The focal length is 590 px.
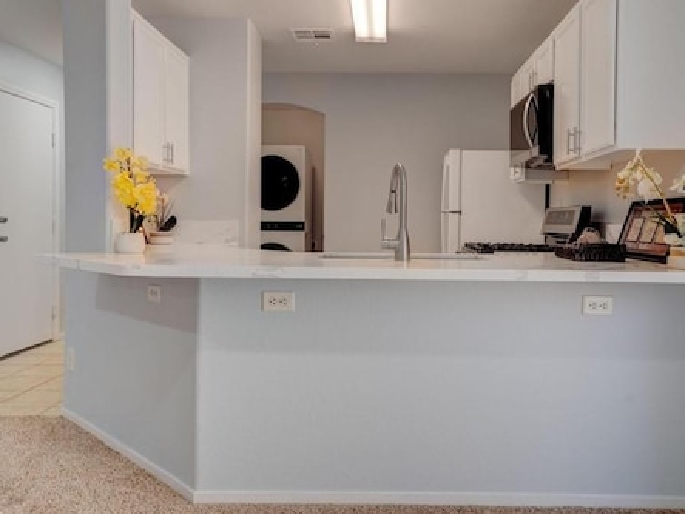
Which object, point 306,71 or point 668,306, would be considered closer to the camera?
point 668,306

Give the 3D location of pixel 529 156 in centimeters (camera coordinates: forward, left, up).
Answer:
(320, -106, 56)

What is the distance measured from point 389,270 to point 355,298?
0.37m

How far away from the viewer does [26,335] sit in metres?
5.00

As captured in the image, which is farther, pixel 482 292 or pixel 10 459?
pixel 10 459

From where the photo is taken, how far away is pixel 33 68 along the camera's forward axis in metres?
4.99

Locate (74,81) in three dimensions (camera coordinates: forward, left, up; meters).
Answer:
(3.11, 1.37, 0.91)

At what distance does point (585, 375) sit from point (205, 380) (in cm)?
143

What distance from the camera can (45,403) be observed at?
11.9ft

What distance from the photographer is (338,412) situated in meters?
2.28

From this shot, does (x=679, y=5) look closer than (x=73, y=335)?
Yes

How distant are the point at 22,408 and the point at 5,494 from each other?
1.20 m

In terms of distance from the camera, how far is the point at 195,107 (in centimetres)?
406

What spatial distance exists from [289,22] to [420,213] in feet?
7.30

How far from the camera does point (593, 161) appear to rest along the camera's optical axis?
2784 millimetres

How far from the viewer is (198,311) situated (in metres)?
2.28

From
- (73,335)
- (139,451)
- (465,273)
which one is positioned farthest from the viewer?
(73,335)

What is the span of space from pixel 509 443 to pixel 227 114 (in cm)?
288

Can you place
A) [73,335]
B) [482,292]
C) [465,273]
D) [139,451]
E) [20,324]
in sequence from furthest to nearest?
[20,324] → [73,335] → [139,451] → [482,292] → [465,273]

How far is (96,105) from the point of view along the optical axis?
9.84ft

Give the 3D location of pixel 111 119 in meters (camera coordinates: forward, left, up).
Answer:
(2.96, 1.12, 0.68)

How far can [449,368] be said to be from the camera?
7.28 feet

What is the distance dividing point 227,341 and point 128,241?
921 millimetres
